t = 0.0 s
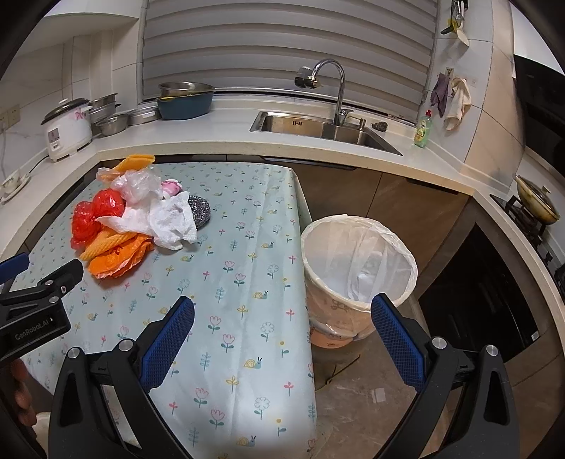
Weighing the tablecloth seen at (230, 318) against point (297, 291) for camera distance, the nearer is the tablecloth seen at (230, 318).
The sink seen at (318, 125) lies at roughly 99 cm from the camera.
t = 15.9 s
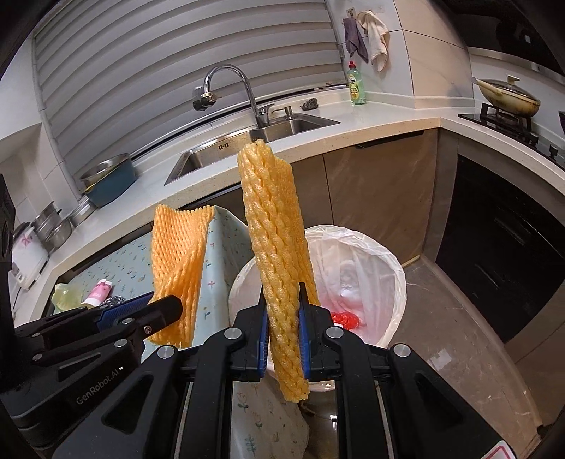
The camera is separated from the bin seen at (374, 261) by 32 cm.
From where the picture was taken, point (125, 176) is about 73 cm away.
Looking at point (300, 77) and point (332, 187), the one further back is point (300, 77).
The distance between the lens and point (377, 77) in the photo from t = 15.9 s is 74 cm.
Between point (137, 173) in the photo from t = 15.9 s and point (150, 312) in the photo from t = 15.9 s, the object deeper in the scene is point (137, 173) in the photo from t = 15.9 s.
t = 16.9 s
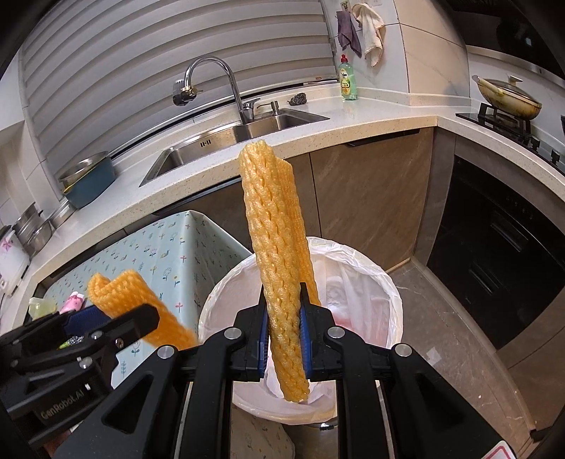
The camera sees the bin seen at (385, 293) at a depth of 24 cm.
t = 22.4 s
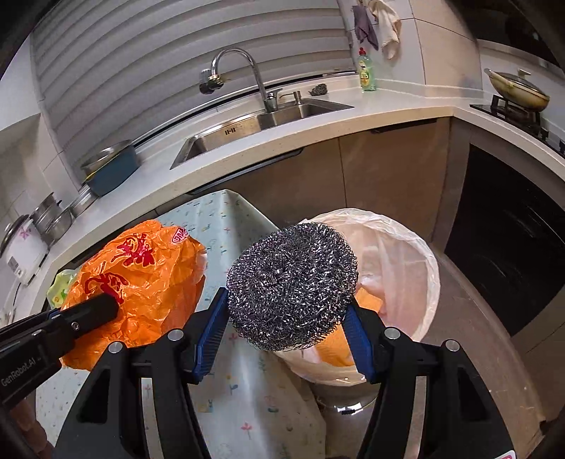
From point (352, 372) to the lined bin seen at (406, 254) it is 19 cm.
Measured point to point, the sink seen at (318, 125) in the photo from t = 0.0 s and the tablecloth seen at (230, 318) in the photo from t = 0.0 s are 101 cm apart.
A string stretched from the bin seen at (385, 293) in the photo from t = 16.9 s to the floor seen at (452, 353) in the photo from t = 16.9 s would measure 86 cm.
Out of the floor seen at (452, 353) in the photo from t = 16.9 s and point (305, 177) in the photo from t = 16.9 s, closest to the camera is point (305, 177) in the photo from t = 16.9 s.
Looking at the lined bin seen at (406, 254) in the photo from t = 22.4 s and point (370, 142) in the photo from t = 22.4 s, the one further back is point (370, 142) in the photo from t = 22.4 s.
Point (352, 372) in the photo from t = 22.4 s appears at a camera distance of 17 cm.
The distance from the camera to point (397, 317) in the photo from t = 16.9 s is 20 cm.
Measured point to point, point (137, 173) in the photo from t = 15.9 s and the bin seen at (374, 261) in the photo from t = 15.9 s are 111 cm apart.
